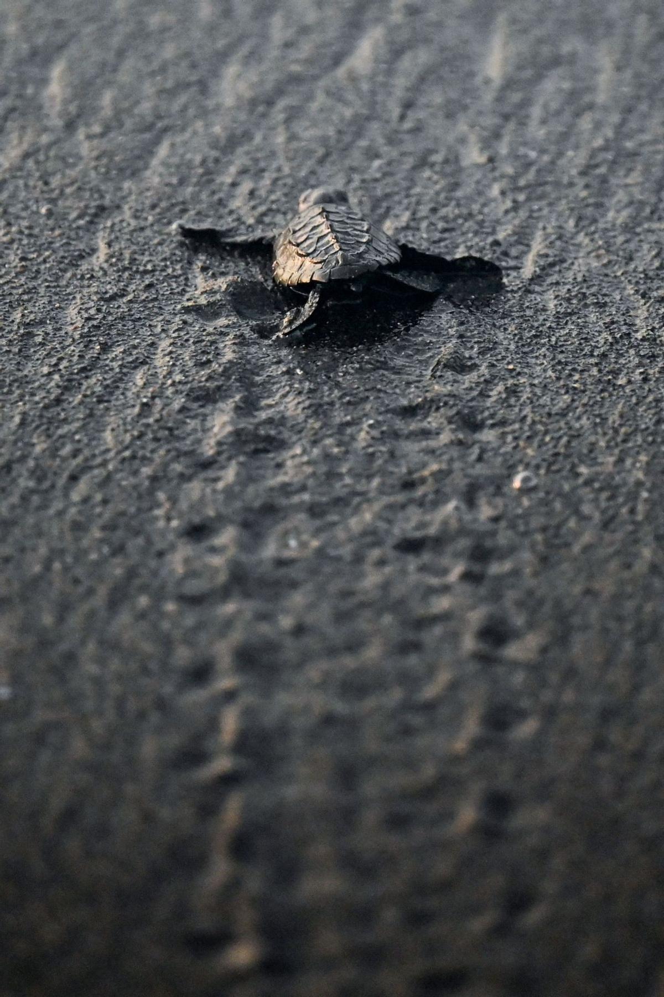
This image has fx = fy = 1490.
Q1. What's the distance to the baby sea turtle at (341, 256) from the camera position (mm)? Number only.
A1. 379

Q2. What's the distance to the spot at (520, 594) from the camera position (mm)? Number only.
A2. 320

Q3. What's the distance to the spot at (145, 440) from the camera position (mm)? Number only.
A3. 348

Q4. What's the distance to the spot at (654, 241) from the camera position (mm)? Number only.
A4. 412

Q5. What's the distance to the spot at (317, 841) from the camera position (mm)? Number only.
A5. 285

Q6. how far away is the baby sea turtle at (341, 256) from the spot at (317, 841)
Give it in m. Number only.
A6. 0.158

